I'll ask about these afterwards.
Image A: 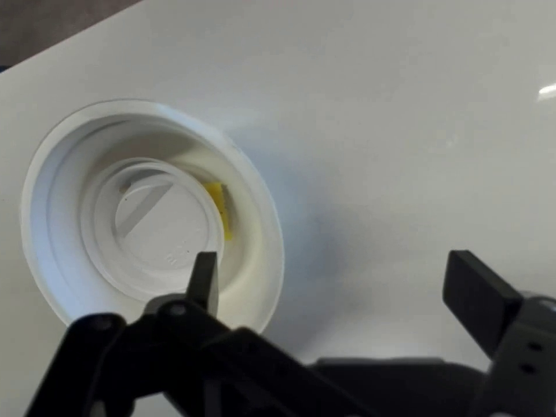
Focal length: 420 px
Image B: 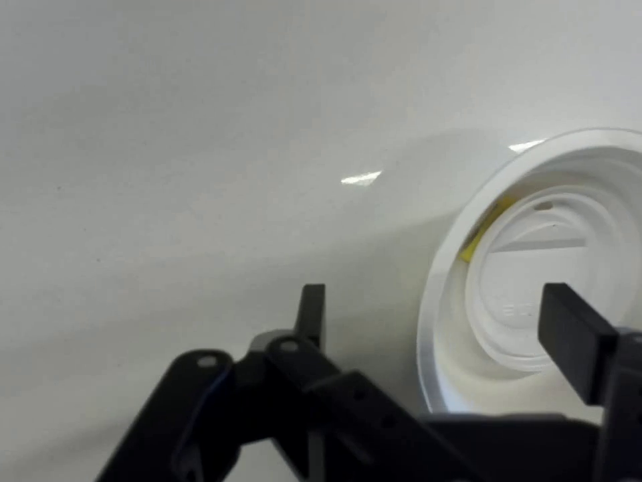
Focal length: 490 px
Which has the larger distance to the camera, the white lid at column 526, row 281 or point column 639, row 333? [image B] The white lid at column 526, row 281 is farther.
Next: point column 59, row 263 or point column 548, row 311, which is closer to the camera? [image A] point column 548, row 311
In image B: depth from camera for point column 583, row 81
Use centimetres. Depth: 23.9 centimetres.
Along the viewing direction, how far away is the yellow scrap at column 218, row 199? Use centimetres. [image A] 26.2 centimetres, roughly.
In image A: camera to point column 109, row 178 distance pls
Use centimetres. Approximately 26.7 centimetres.
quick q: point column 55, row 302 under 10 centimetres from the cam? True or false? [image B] False.
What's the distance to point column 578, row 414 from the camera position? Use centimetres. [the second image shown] Estimated at 25.5 centimetres.
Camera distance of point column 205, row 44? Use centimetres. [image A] Maybe 24.2 centimetres.
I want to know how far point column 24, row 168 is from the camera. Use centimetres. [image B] About 19.2 centimetres from the camera.
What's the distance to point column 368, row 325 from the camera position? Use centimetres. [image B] Depth: 23.5 centimetres.
